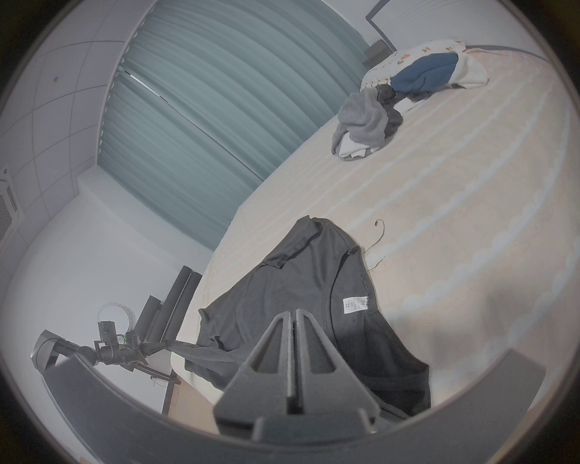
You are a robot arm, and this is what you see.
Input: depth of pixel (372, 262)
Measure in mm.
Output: 188
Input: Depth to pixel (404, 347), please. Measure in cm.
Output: 10.3
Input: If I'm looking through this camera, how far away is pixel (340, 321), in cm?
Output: 16.8
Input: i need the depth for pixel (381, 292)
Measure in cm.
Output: 15.6
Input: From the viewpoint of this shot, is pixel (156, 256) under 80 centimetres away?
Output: No
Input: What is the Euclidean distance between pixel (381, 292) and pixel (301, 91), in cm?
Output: 165.7
